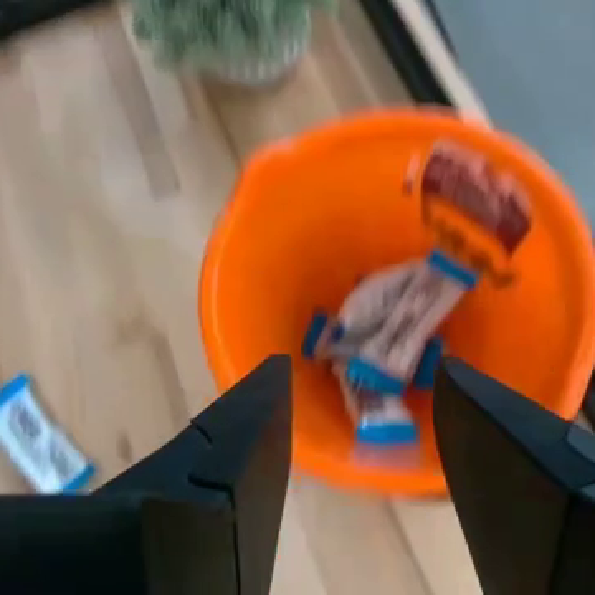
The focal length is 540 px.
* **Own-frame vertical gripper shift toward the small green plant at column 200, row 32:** up
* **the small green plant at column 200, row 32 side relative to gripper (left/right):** left
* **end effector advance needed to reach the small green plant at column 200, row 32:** 27.7 centimeters
